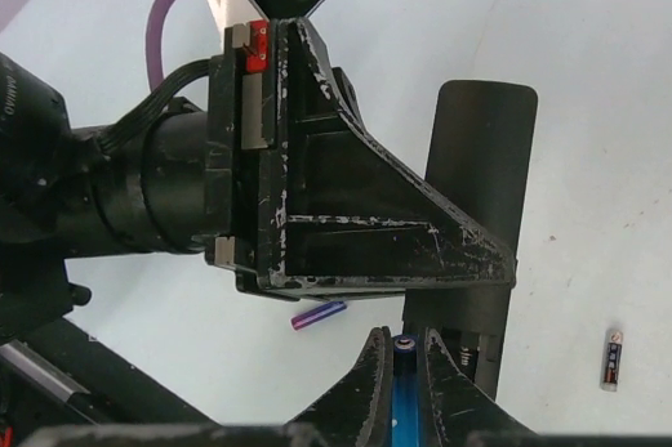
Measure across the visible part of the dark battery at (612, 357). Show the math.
True span ≈ 4.2 cm
Edge pixels: (608, 391), (616, 330)
Span in the image = √((616 - 608)² + (391 - 330)²) = 62 px
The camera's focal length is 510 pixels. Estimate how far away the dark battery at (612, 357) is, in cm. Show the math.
Distance = focal length · true span / span in the image = 510 · 4.2 / 62 = 34.5 cm
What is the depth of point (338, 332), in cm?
38.4
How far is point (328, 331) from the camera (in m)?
0.385
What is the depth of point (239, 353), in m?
0.388
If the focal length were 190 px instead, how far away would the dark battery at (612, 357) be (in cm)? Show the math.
Distance = focal length · true span / span in the image = 190 · 4.2 / 62 = 12.9 cm
